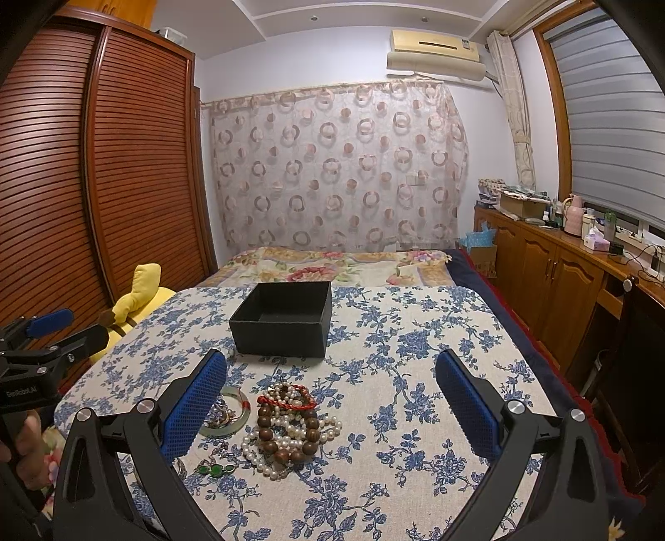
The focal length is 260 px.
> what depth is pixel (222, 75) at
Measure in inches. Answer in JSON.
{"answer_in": 67.9}
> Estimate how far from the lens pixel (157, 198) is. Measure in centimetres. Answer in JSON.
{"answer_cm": 96.9}
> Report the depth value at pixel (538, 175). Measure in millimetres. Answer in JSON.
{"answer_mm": 1424}
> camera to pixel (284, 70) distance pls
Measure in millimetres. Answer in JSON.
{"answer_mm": 1702}
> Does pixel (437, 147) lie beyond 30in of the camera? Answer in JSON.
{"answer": true}
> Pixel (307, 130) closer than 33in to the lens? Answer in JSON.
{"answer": false}
